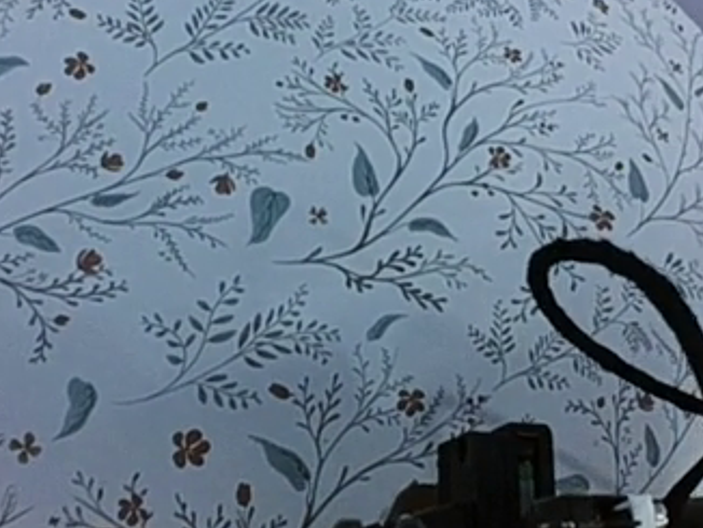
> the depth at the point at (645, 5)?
559 mm
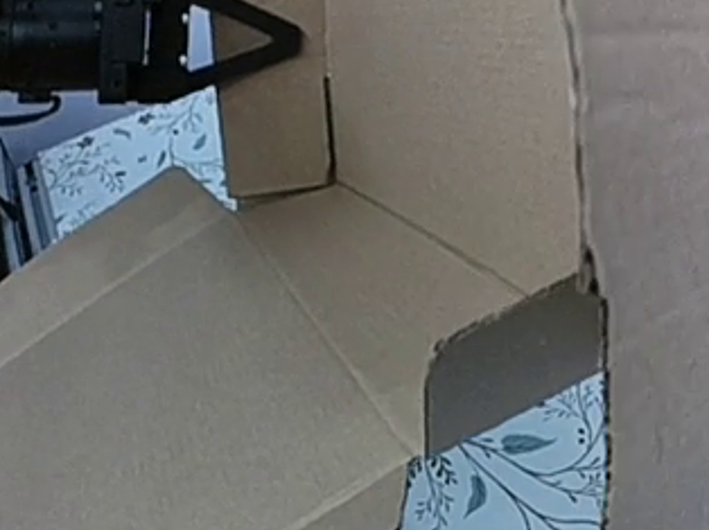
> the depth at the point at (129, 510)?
225 mm
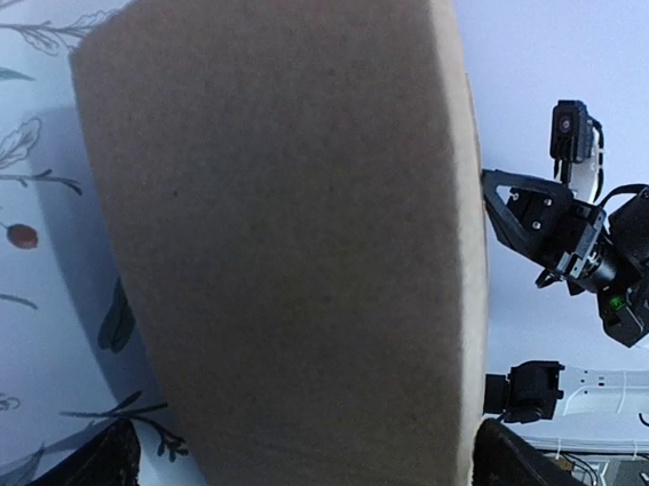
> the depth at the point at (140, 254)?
70 mm
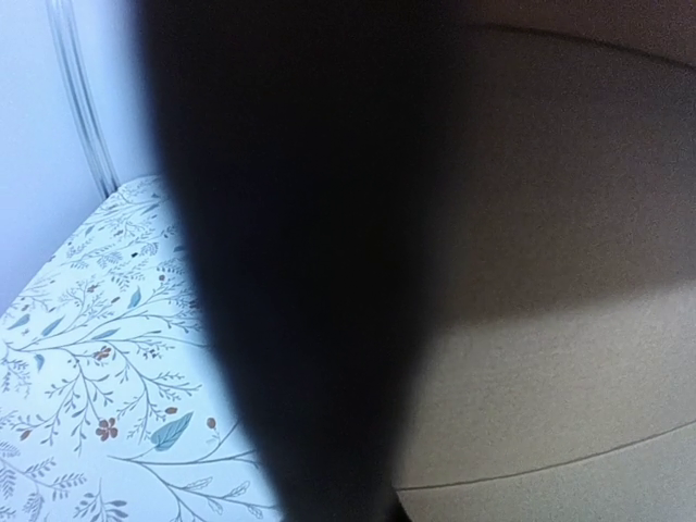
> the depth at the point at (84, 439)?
181 mm
